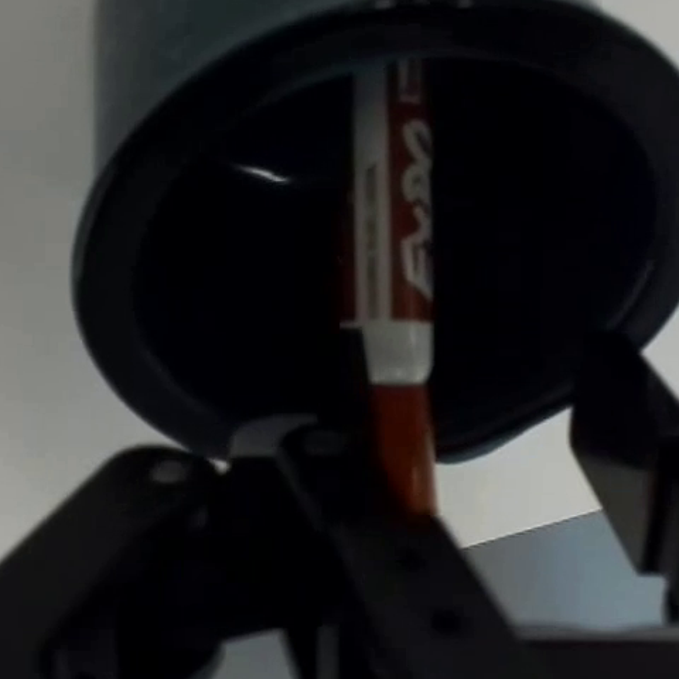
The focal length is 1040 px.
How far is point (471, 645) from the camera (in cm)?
8.5
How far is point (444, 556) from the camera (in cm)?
9.7
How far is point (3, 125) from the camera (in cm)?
23.7
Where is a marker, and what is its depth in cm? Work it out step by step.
Location: (392, 242)
Edges: (349, 289), (431, 288)
Span in pixels = sqrt((431 - 349)^2 + (289 - 288)^2) = 82 px
Real span: about 1.4 cm
Distance from the camera = focal length * real span / span in pixels = 1040 * 1.4 / 82 = 17.8 cm
